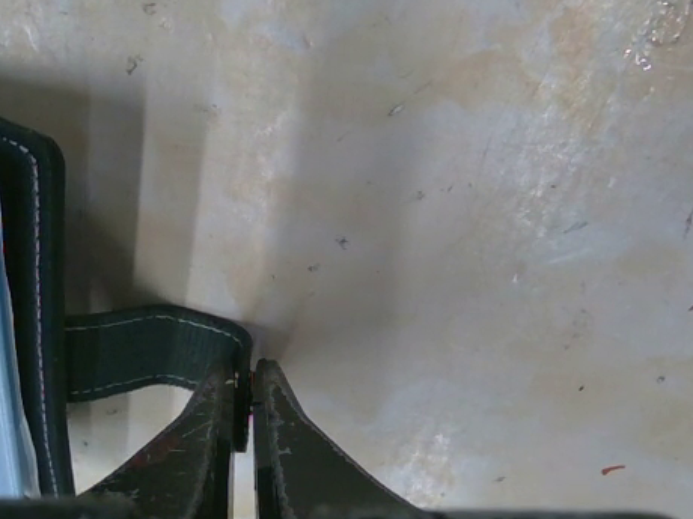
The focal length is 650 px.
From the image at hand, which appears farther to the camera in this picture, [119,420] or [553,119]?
[119,420]

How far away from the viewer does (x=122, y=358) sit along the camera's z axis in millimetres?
147

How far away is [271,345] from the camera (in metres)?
0.150

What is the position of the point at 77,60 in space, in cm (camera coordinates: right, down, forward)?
(-5.4, -4.0, 12.5)

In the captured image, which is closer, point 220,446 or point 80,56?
point 220,446

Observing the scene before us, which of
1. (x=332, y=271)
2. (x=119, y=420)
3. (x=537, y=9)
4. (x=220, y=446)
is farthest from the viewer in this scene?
(x=119, y=420)

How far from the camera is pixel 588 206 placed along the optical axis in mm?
130

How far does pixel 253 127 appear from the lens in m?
0.128

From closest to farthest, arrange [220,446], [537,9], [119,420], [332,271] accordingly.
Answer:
[220,446] → [537,9] → [332,271] → [119,420]

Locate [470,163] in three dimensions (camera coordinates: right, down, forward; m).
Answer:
(0.023, -0.018, 0.128)

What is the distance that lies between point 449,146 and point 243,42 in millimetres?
43

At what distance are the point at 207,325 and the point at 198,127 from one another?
45 millimetres

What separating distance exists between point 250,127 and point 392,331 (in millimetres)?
54

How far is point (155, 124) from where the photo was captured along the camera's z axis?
0.129 m

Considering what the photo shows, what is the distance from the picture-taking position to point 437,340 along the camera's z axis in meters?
0.145

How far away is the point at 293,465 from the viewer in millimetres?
85

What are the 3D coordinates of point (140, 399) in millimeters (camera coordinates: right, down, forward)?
(-53, 36, 162)

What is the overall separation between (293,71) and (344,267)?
0.136 feet

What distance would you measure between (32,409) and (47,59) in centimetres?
7.3

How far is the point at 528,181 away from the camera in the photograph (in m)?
0.129

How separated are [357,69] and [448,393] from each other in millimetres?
75

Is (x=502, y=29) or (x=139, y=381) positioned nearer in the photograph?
(x=502, y=29)

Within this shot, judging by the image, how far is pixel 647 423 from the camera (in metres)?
0.150
